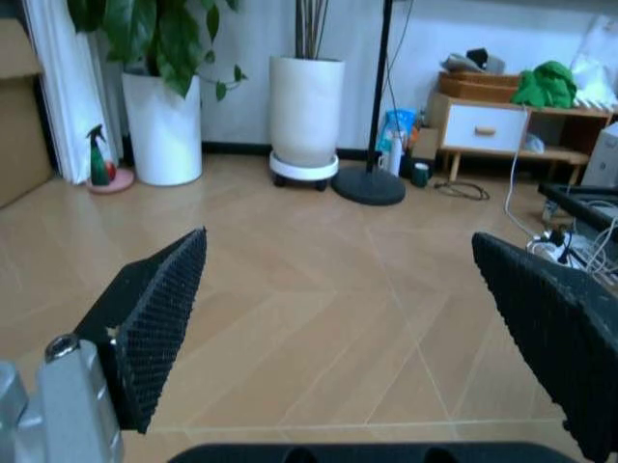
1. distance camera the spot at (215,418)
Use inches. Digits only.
27.4
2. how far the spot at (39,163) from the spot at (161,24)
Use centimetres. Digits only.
81.4
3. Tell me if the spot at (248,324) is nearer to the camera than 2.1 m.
yep
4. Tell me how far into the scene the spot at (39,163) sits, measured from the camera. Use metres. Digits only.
1.515
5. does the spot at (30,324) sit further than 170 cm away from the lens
nope
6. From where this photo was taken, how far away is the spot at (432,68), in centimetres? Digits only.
199.4
